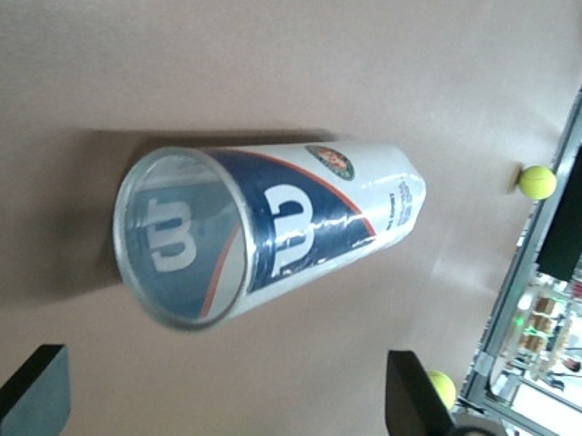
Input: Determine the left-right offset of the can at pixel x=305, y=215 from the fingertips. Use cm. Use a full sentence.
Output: The sideways correction needed to align the end effector with the can at pixel x=305, y=215 is 2.9 centimetres right.
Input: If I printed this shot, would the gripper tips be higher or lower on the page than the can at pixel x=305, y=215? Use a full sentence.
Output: In the shot, the gripper tips appear lower than the can at pixel x=305, y=215.
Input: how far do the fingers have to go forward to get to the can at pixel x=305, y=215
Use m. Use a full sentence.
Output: Projected onto the approach axis, the distance from the fingertips to the can at pixel x=305, y=215 comes to 0.078 metres.
